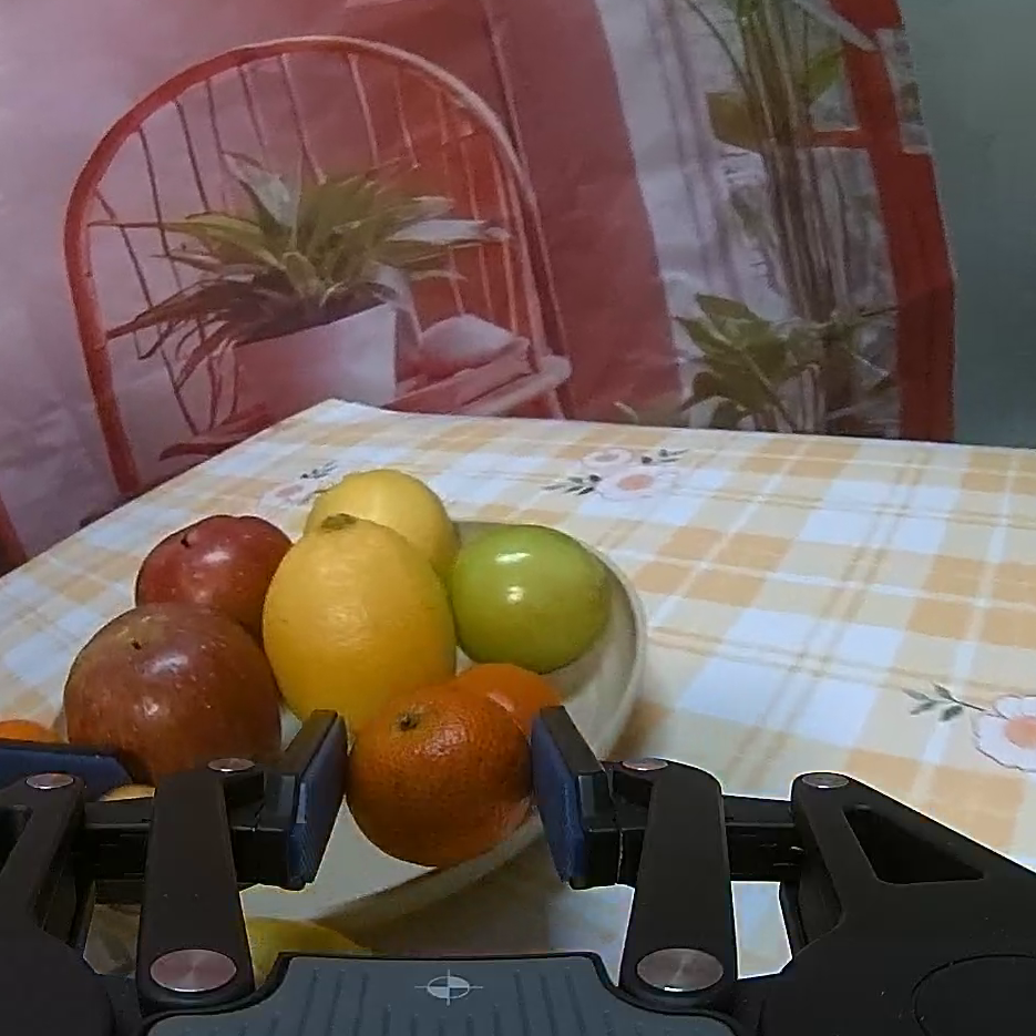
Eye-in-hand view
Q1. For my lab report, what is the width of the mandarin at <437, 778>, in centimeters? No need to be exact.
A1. ~3cm.

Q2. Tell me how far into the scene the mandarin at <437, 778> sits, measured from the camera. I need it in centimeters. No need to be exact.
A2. ~13cm.

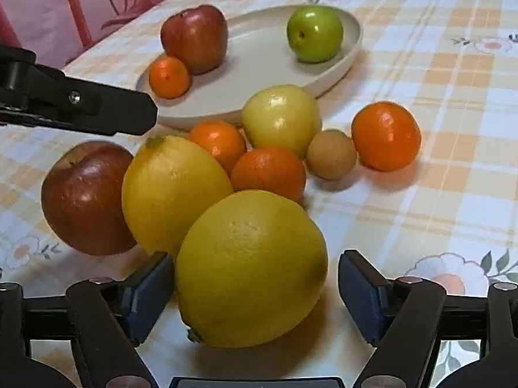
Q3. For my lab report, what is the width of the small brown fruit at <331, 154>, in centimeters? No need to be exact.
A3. ~3cm.

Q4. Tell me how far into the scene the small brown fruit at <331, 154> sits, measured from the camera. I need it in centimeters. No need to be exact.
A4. ~22cm.

